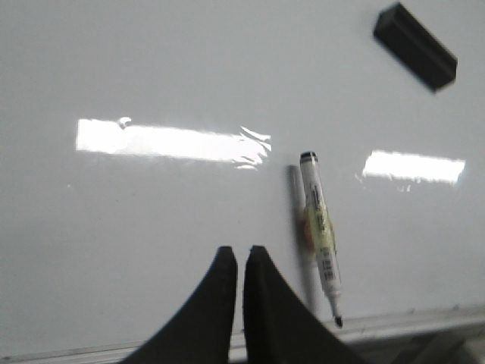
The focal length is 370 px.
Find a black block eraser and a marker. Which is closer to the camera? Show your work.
Black block eraser: pixel (414, 45), depth: about 45.3 cm
Marker: pixel (320, 228), depth: about 29.6 cm
Depths: 29.6 < 45.3
Closer: marker
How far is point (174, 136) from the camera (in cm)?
27.3
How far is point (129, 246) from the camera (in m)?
0.231
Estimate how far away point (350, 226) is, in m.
0.331
